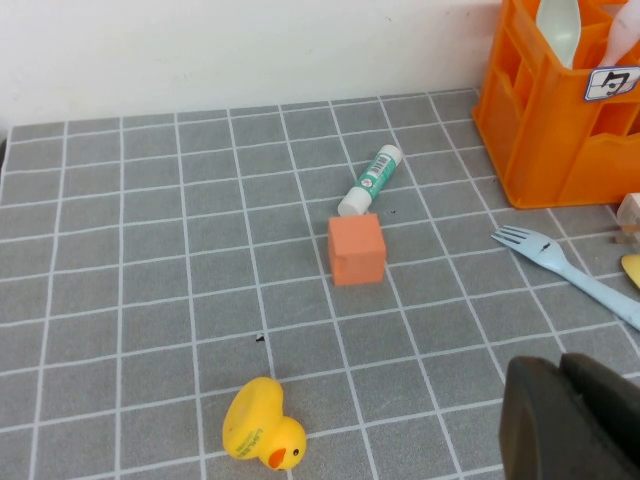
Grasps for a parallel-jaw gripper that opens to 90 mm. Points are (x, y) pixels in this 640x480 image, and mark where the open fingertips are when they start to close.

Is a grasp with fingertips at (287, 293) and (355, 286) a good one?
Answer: No

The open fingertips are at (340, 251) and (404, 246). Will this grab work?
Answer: No

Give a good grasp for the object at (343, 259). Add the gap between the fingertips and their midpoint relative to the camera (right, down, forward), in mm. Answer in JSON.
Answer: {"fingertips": [[316, 262], [392, 254]], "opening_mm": 59, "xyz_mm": [29, 8, 457]}

